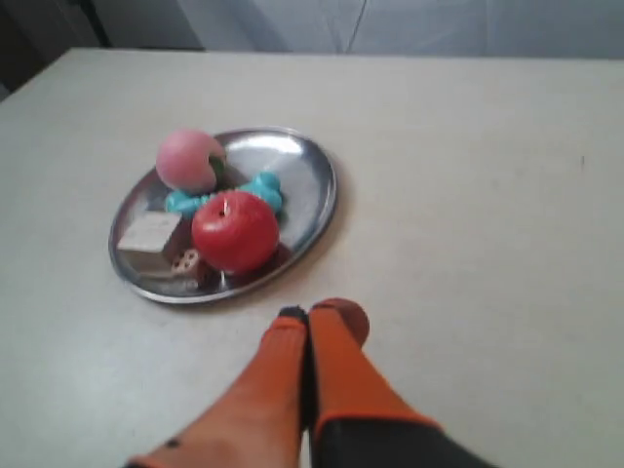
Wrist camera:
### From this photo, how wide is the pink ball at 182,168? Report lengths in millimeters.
~60 millimeters

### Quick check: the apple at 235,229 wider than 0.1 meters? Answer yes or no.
no

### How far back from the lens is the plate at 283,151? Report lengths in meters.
~0.590 meters

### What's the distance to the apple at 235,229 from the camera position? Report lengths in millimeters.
~425 millimeters

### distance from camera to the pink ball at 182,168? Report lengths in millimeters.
~530 millimeters

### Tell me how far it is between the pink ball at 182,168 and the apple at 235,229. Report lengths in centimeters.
~14.3 centimeters

